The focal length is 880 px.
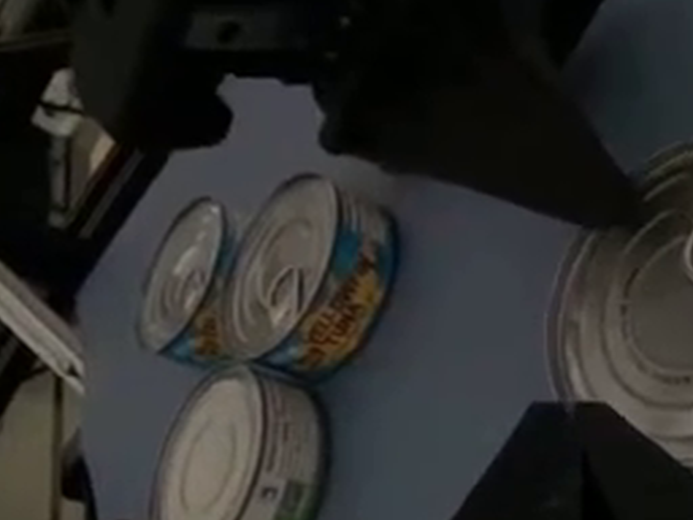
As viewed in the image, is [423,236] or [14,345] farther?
[14,345]

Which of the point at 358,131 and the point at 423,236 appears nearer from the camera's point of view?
the point at 358,131

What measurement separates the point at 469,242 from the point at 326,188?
0.229 ft

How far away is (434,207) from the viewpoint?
358 millimetres

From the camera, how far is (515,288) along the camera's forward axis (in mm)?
301

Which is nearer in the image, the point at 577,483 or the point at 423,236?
the point at 577,483

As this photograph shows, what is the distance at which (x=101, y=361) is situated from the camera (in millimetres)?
575

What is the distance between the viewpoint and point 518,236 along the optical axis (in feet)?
1.02

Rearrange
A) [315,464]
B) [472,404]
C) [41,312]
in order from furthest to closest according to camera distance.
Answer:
[41,312] → [315,464] → [472,404]

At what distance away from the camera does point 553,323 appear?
0.779 ft

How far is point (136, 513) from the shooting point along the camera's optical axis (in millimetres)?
466

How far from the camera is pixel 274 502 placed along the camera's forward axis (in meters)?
0.33

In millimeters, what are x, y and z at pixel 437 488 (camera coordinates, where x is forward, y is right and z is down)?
(295, 31, 78)

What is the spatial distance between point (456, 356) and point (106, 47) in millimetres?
170

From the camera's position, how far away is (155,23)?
0.18m

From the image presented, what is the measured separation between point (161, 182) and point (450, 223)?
0.32 metres

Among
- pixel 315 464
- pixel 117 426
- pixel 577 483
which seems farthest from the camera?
pixel 117 426

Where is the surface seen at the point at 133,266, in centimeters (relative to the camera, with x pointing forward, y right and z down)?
(59.4, -13.4, 0.5)

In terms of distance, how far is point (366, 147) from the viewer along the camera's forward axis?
0.788 ft

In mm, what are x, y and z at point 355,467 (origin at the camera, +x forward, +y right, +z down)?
(335, 5, 79)

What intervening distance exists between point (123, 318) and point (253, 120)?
0.15 meters

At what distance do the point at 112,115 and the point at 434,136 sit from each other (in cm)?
8.2
